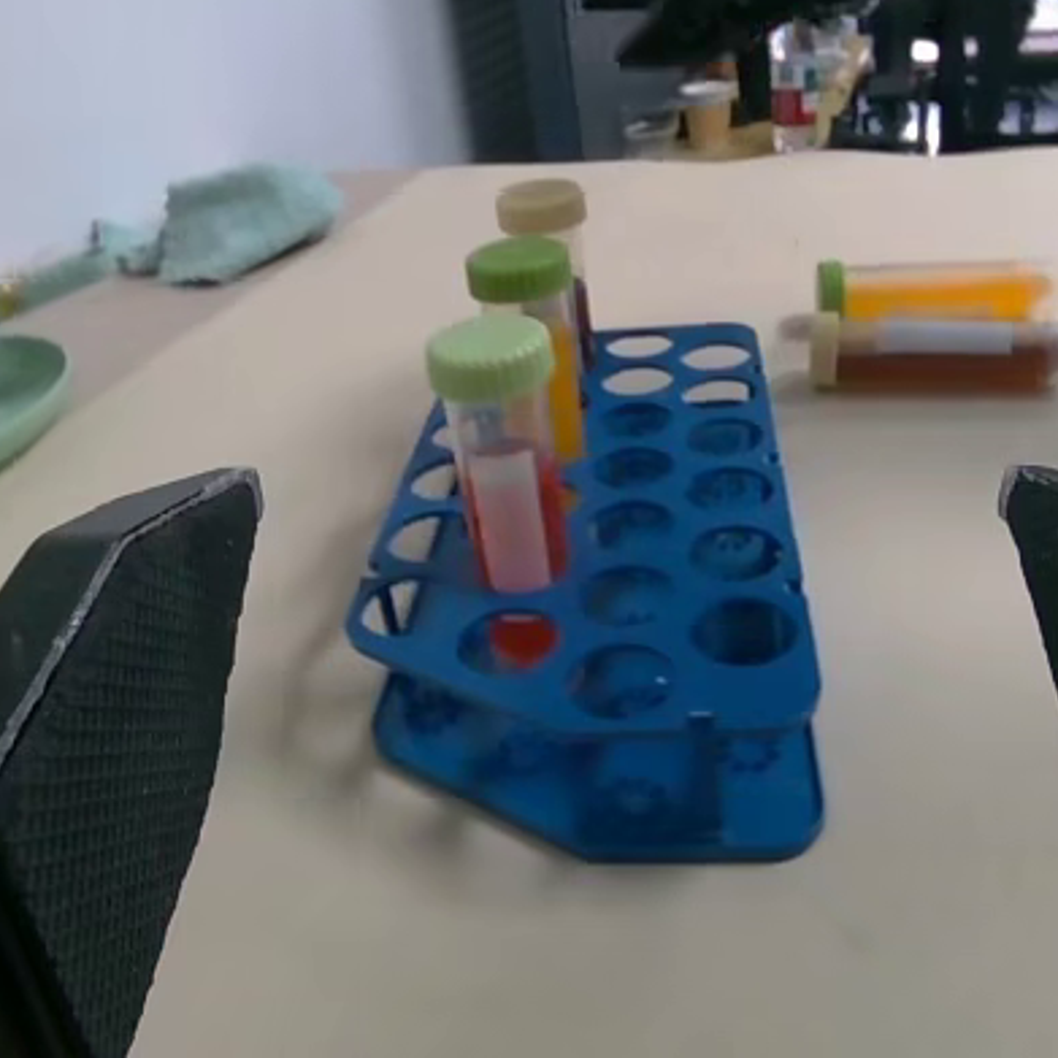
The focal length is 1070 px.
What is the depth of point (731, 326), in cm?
44.8
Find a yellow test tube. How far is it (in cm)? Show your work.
Pixel: (986, 293)
Opposite edges: (818, 290), (1048, 293)
Apparent size = √((1048 - 818)² + (293 - 290)²) = 230 px
True size ≈ 11.3 cm
Distance from the camera = focal length · true size / apparent size = 1070 · 11.3 / 230 = 52.6 cm
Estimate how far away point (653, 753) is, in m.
0.288
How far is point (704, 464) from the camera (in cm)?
35.2
